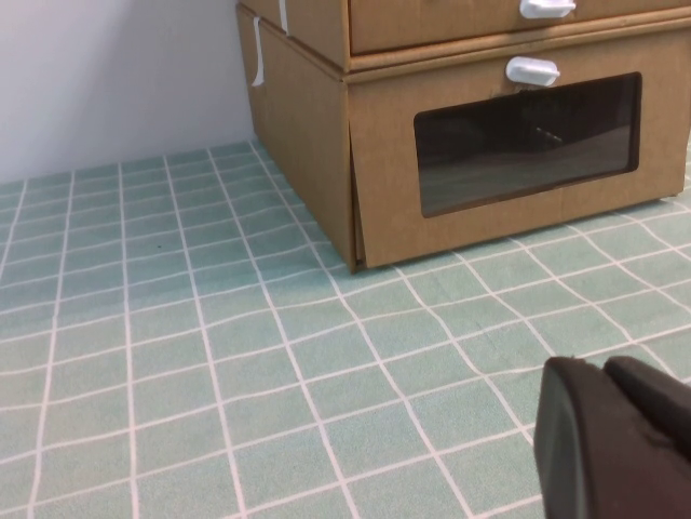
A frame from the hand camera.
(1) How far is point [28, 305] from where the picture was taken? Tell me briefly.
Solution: About 45.7cm from the camera.
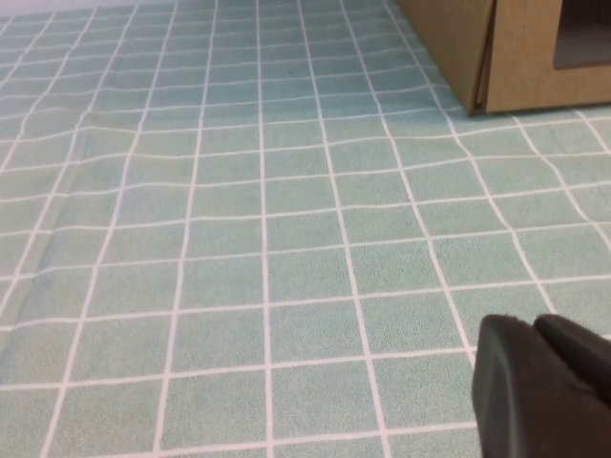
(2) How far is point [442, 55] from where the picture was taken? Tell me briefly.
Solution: About 48.2cm from the camera.
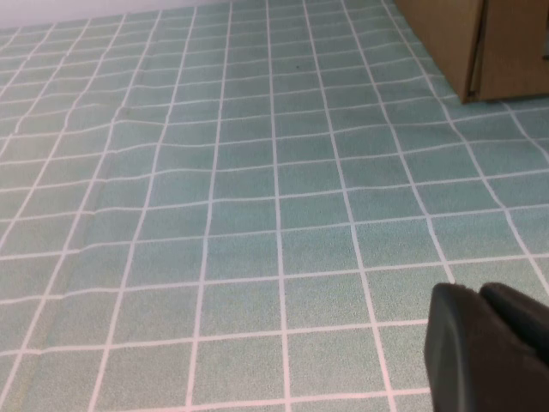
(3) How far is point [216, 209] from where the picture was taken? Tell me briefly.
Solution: About 35.1cm from the camera.
